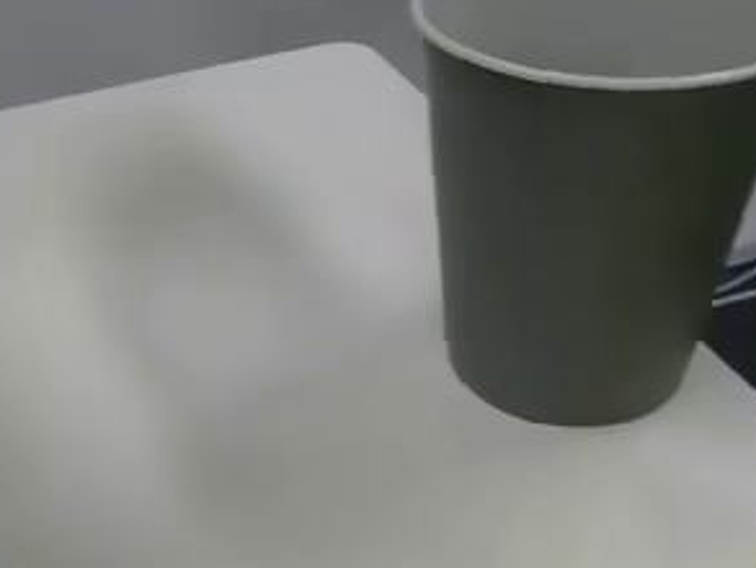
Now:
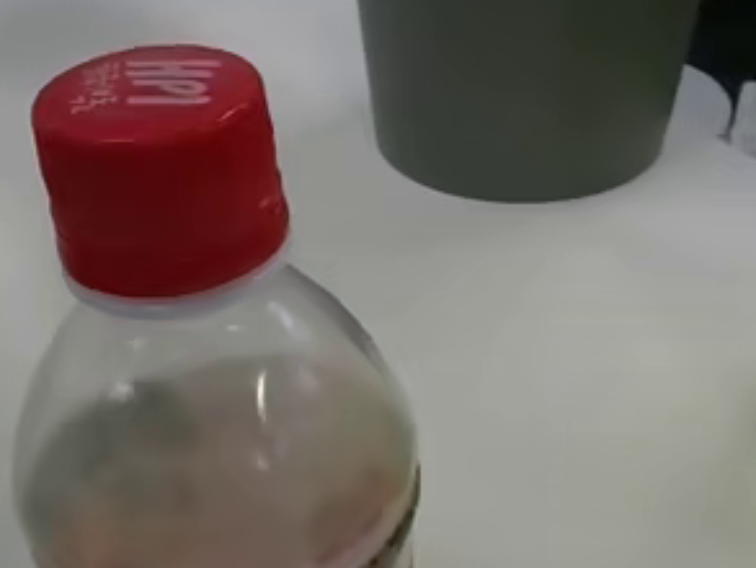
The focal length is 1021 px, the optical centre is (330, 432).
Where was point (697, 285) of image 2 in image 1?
[693, 525]
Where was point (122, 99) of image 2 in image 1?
out of view
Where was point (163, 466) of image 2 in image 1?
out of view
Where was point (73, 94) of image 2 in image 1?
out of view
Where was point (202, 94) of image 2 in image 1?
out of view
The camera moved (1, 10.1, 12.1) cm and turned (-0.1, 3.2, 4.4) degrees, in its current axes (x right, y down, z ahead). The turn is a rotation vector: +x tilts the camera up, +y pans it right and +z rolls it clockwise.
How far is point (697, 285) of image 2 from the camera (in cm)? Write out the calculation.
In image 1: (693, 525)
Lens distortion: small
Without the rotation = (693, 525) rotated by (0.1, -3.2, -4.4) degrees = (636, 496)
Parallax in y = 496 - 285 = 211 px
Pixels from centre = 496 - 432 = 64 px
Depth = (focal length * move down - pixels from centre * move ahead) / parallax = (1021 * 10.1 - 64 * 12.1) / 211 = (10312.1 - 774.4) / 211 = 9537.7 / 211 = 45.2 cm
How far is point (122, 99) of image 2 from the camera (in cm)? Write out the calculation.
In image 1: out of view, so can't triangulate
Depth: about 12.5 cm
